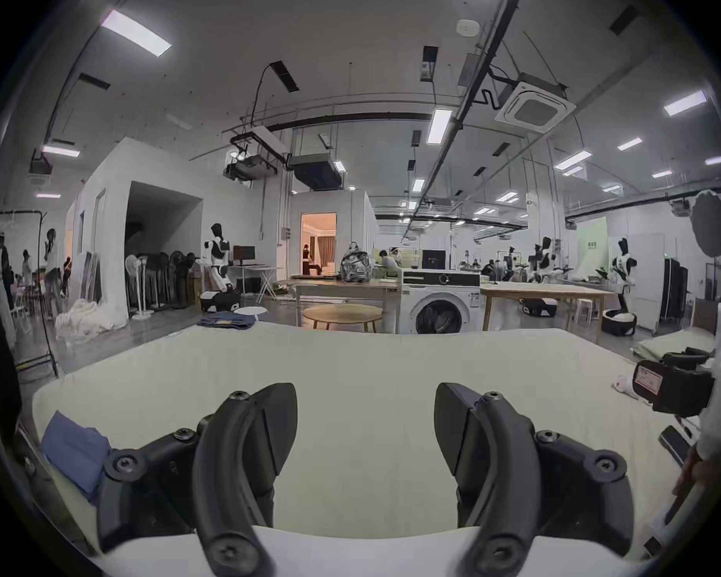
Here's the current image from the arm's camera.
distance from camera to the point at x=330, y=314? Give it in meters. Format: JSON
=> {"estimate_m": 1.93}
Calculate the distance from the point at x=263, y=178 to the point at x=255, y=186. Give it in meters. Format: JSON
=> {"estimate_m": 0.39}
Estimate the distance from the camera to the point at x=332, y=222. Give it in meters. Format: JSON
=> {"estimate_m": 6.78}
Roughly how much farther back than the point at x=270, y=190 is the point at x=393, y=213? Give it in meters. Format: JSON
=> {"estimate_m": 2.91}
Looking at this photo, what's the depth of the point at x=263, y=178? Give it in meters. Format: JSON
=> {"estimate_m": 5.65}
Estimate the distance from the camera to the point at x=255, y=186. Give it in meters. Format: JSON
=> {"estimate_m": 5.79}
Quick one: depth of the point at x=282, y=156? Give it in meters. Format: JSON
=> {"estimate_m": 5.23}
